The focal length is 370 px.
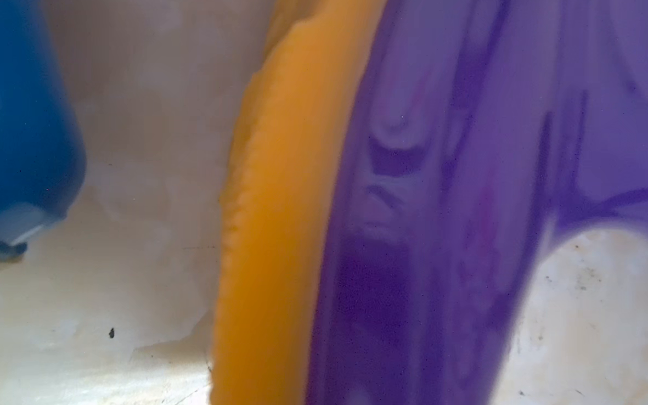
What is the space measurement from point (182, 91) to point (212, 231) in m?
0.044

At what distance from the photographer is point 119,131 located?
0.354 ft

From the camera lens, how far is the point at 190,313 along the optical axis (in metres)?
0.120

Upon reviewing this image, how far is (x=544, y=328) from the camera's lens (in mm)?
167

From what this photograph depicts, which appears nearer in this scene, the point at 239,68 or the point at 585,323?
the point at 239,68

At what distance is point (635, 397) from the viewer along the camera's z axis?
185 mm

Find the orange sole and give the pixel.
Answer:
(271, 268)

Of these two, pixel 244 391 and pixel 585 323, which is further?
pixel 585 323

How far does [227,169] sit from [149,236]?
3.3cm

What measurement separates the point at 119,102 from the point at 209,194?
0.040 metres

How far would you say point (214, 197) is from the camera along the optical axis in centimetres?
11.9

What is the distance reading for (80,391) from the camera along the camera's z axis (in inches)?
4.34

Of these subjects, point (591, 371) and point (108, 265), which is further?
point (591, 371)

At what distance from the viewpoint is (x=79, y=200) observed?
105 mm

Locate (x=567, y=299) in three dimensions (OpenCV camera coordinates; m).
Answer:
(0.098, 0.037, 0.170)

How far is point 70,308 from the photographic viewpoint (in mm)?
107

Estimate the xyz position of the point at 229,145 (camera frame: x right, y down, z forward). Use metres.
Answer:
(-0.032, -0.018, 0.120)

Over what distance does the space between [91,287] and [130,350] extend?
0.077 ft
